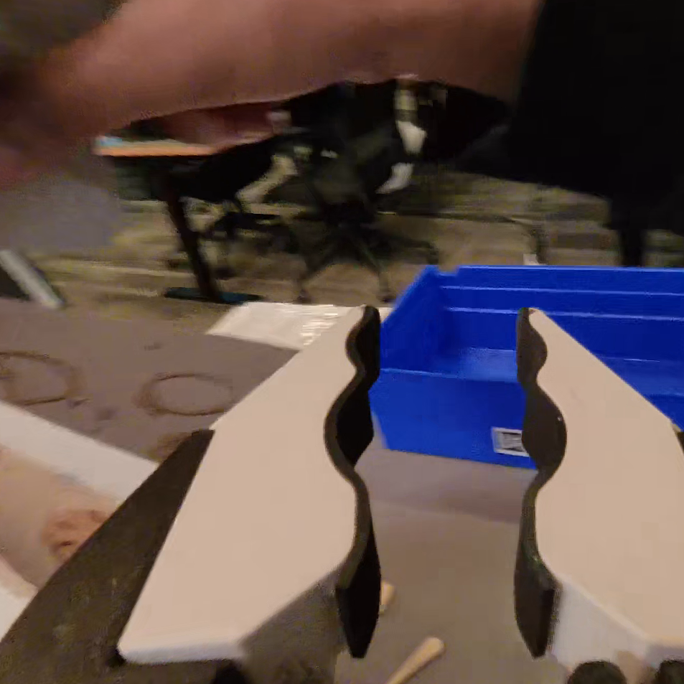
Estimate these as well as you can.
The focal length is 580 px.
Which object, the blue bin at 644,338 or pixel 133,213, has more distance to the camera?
Pixel 133,213.

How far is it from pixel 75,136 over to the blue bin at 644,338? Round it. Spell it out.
Fifty-four centimetres.

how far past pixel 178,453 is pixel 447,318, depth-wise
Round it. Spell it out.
Fifty-six centimetres.

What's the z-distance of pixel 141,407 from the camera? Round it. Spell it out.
Twenty-four centimetres.

